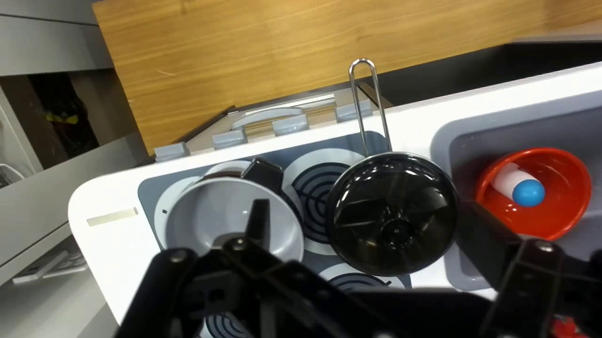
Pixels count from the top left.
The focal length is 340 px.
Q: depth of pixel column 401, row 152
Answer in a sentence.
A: The image puts pixel column 401, row 152 at a depth of 0.295m.
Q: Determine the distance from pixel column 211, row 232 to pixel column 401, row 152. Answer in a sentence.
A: Taking depth into account, pixel column 211, row 232 and pixel column 401, row 152 are 0.208m apart.
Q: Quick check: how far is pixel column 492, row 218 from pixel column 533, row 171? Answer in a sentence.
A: Measured point to point, pixel column 492, row 218 and pixel column 533, row 171 are 0.278m apart.
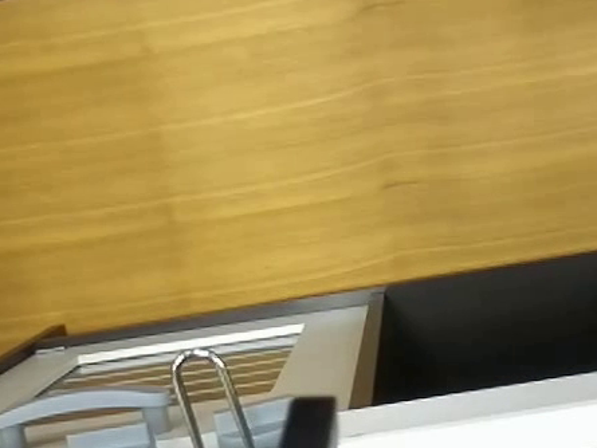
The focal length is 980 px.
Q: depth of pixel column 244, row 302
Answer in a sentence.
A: The image puts pixel column 244, row 302 at a depth of 0.915m.
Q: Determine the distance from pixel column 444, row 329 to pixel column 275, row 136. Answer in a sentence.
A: Taking depth into account, pixel column 444, row 329 and pixel column 275, row 136 are 0.229m apart.
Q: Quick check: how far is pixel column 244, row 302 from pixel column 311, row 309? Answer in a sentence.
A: Measured point to point, pixel column 244, row 302 and pixel column 311, row 309 are 0.099m apart.
